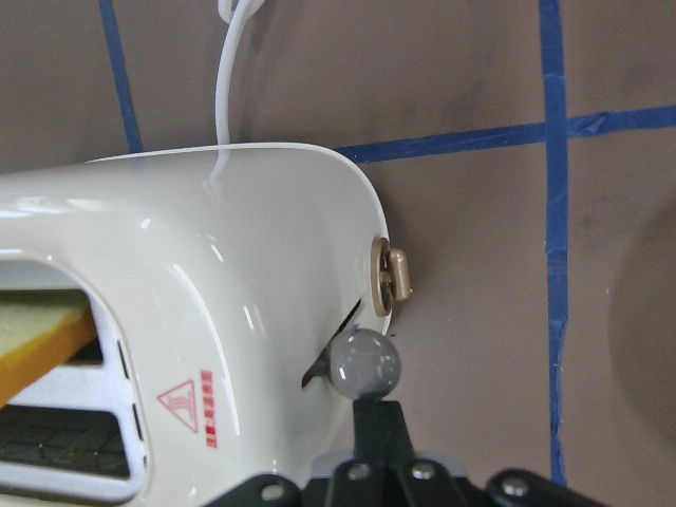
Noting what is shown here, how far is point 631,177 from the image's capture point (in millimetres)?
239

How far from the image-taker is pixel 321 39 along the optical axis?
26.0 centimetres

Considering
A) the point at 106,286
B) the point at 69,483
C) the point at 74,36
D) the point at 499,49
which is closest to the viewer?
the point at 106,286

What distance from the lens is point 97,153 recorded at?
0.315 m

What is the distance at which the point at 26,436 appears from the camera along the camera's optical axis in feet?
0.636

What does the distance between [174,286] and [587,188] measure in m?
0.206

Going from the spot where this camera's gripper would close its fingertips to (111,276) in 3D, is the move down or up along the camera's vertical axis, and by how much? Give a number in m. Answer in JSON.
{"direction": "up", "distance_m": 0.053}

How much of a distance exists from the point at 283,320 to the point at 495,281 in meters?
0.160

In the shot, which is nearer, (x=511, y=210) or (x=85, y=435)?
(x=85, y=435)

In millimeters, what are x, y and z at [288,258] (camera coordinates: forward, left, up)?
(159, 18, -3)

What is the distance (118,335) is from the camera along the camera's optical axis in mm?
143

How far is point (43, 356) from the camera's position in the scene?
0.492ft

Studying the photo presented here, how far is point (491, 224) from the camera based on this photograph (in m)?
0.262

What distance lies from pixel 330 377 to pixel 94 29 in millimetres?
264

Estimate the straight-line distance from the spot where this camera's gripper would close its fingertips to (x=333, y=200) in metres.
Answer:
0.100

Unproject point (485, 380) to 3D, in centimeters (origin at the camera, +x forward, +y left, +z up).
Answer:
(28.7, -8.3, -7.7)

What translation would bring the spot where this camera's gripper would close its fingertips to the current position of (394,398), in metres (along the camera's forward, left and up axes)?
(0.146, -0.021, -0.033)

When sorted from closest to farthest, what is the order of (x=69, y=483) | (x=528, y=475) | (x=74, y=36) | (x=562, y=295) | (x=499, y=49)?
(x=528, y=475) < (x=69, y=483) < (x=499, y=49) < (x=562, y=295) < (x=74, y=36)

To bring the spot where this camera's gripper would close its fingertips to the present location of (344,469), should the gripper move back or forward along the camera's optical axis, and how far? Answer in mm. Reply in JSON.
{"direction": "back", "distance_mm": 46}

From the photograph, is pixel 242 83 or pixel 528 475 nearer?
pixel 528 475

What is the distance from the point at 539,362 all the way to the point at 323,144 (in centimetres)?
17.3

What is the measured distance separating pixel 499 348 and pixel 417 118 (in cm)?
13.7

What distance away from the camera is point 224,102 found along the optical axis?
27.1 cm

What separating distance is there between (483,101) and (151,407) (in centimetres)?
20.4

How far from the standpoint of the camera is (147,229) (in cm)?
13.7

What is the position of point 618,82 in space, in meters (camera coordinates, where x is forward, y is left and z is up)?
(0.229, -0.129, 0.079)

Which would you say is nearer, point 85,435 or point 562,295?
point 85,435
